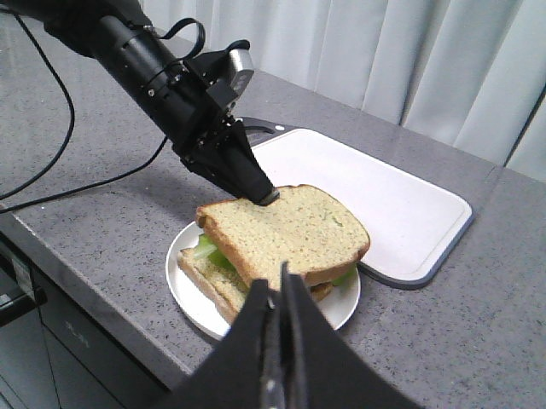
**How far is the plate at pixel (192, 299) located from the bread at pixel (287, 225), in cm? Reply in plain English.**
The plate at pixel (192, 299) and the bread at pixel (287, 225) are 10.6 centimetres apart.

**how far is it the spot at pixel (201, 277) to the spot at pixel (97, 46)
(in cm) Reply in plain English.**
In the real scene, the spot at pixel (201, 277) and the spot at pixel (97, 46) are separated by 22.6 centimetres, point to point.

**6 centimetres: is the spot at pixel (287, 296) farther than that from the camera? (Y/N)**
Y.

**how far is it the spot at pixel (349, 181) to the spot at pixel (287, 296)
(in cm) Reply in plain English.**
The estimated distance from the spot at pixel (287, 296) to the spot at pixel (349, 181) is 50.1 centimetres.

